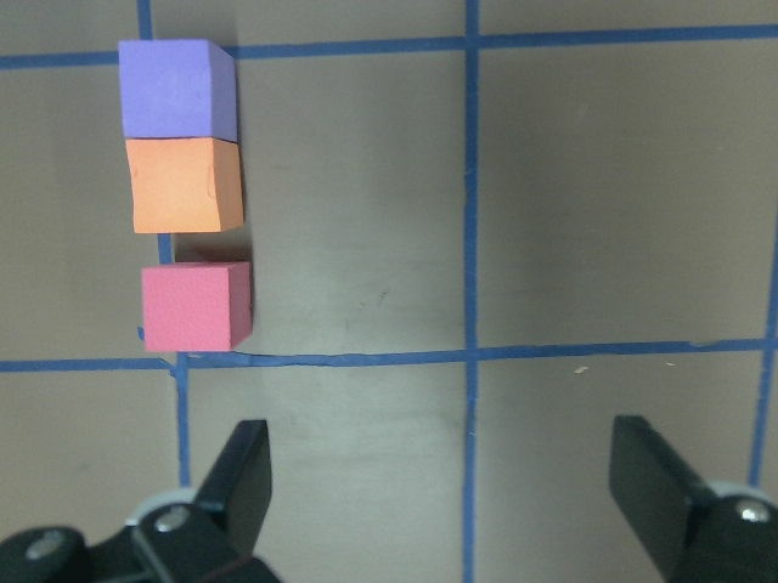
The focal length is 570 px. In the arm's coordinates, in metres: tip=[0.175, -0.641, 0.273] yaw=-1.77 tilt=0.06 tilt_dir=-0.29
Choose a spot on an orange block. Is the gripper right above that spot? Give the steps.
Orange block: at (187, 191)
Going straight down, the gripper lands at: (420, 285)
Gap right in the picture: about -0.153 m
Gap up in the picture: about 0.074 m
Picture right, in the arm's axes = (cos(yaw), sin(yaw)) = (cos(-1.77), sin(-1.77)) = (-0.198, -0.980)
Picture up, in the arm's axes = (-sin(yaw), cos(yaw)) = (0.980, -0.198)
Move = gap right * picture right + gap up * picture up = -0.153 * (-0.198, -0.980) + 0.074 * (0.980, -0.198) = (0.103, 0.135) m
Target = tip + move = (0.175, -0.641) + (0.103, 0.135) = (0.278, -0.506) m
Distance to move = sqrt(0.103^2 + 0.135^2) = 0.170 m
Lined up (within 0.02 m)? 0.170 >= 0.02, so no
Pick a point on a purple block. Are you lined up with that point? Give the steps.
Purple block: at (176, 81)
Going straight down, the gripper lands at: (420, 285)
Gap right in the picture: about -0.153 m
Gap up in the picture: about 0.143 m
Picture right, in the arm's axes = (cos(yaw), sin(yaw)) = (cos(-1.77), sin(-1.77)) = (-0.198, -0.980)
Picture up, in the arm's axes = (-sin(yaw), cos(yaw)) = (0.980, -0.198)
Move = gap right * picture right + gap up * picture up = -0.153 * (-0.198, -0.980) + 0.143 * (0.980, -0.198) = (0.170, 0.122) m
Target = tip + move = (0.175, -0.641) + (0.170, 0.122) = (0.345, -0.519) m
Distance to move = sqrt(0.170^2 + 0.122^2) = 0.209 m
Lined up (within 0.02 m)? 0.209 >= 0.02, so no
